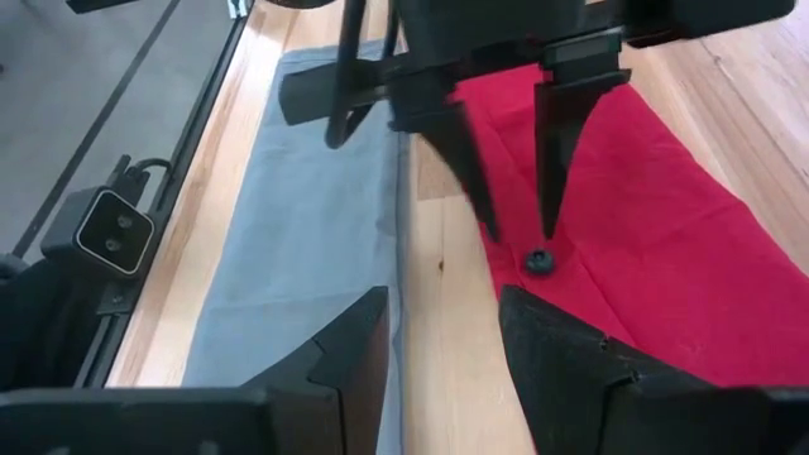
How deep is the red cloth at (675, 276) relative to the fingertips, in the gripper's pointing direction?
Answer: 8.0 cm
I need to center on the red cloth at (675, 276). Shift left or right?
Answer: right
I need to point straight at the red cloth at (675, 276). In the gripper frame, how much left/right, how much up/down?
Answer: right by 11.9 cm, down by 3.4 cm
